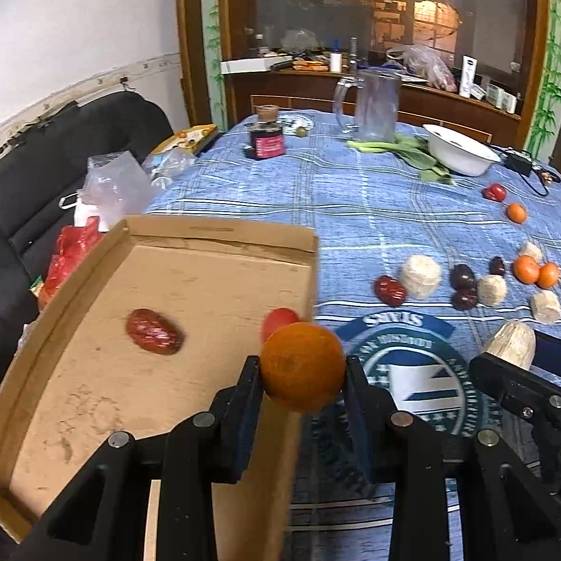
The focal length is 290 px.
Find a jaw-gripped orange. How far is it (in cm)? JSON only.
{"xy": [303, 367], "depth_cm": 10.3}
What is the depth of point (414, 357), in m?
0.204
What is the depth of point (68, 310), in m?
0.188
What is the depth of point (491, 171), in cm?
45.5
